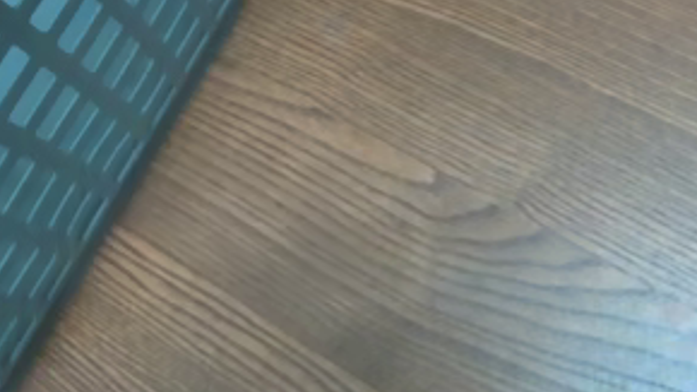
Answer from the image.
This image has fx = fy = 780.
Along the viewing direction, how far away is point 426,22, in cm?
Roughly 48.5 cm from the viewpoint.
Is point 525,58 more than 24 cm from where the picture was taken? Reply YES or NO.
YES.
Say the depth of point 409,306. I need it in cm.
Its depth is about 44.7 cm.
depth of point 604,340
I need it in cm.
Around 42.6 cm.
